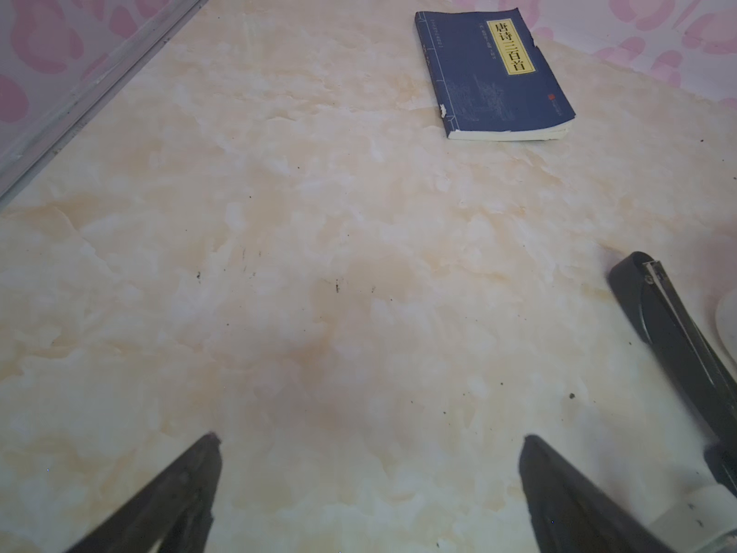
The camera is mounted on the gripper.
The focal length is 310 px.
| distance camera to the long black stapler at (683, 354) | 226mm. |
| distance camera to the spot at pixel (234, 179) | 247mm. |
| distance camera to the marbled tabletop at (319, 287) | 223mm. |
| distance camera to the spot at pixel (690, 294) | 278mm. |
